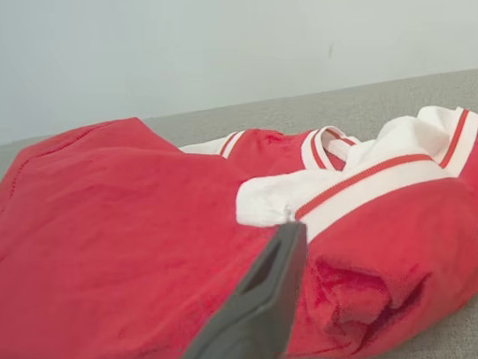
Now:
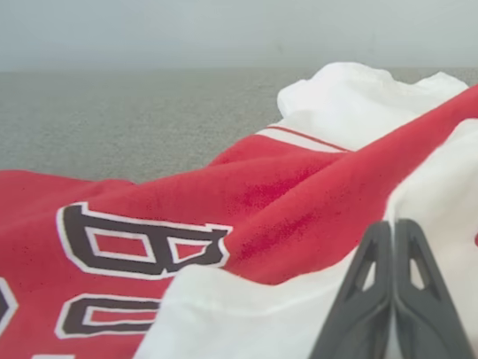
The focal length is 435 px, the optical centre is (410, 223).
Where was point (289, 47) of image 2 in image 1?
[261, 98]
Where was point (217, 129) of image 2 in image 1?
[226, 115]
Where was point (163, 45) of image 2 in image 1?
[163, 107]
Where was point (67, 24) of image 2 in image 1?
[86, 98]
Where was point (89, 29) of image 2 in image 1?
[104, 100]
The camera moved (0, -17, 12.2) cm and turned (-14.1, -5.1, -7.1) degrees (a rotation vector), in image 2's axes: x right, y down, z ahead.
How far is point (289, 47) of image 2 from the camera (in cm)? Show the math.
Same point in image 1: (261, 98)
Lens distortion: small
Corrected for the turn = (261, 98) rotated by (14.1, 5.1, 7.1) degrees = (314, -42)
Disparity in y = -42 − 47 = -89 px
Pixels from centre = -42 − 223 = -265 px
Depth = (focal length × move down − pixels from centre × move ahead) / disparity = (435 × (-17) − (-265) × 12.2) / (-89) = (-7395 − (-3233)) / (-89) = -4162 / (-89) = 46.8 cm
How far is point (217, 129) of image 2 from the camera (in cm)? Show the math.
Same point in image 1: (226, 115)
Lens distortion: small
Corrected for the turn = (226, 115) rotated by (14.1, 5.1, 7.1) degrees = (276, -25)
Disparity in y = -25 − 129 = -154 px
Pixels from centre = -25 − 223 = -248 px
Depth = (focal length × move down − pixels from centre × move ahead) / disparity = (435 × (-17) − (-248) × 12.2) / (-154) = (-7395 − (-3025.6)) / (-154) = -4369.4 / (-154) = 28.4 cm
